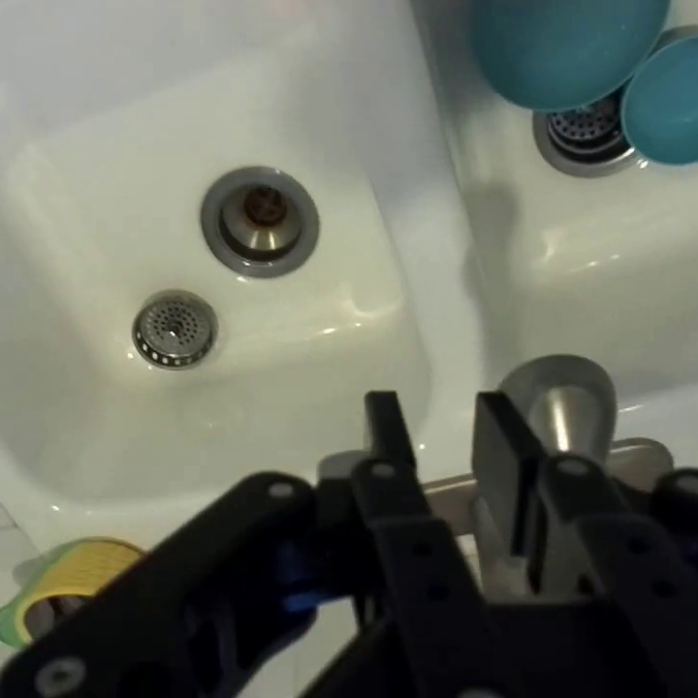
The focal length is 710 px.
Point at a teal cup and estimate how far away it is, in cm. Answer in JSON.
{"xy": [696, 98], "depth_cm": 57.4}
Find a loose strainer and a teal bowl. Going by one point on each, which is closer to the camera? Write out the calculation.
Loose strainer: pixel (176, 329), depth: about 73.2 cm
Teal bowl: pixel (565, 43), depth: about 53.9 cm
Compare the depths: 53.9 < 73.2
Closer: teal bowl
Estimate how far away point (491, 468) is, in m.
0.16
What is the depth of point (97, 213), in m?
0.68
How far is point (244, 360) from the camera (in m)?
0.75
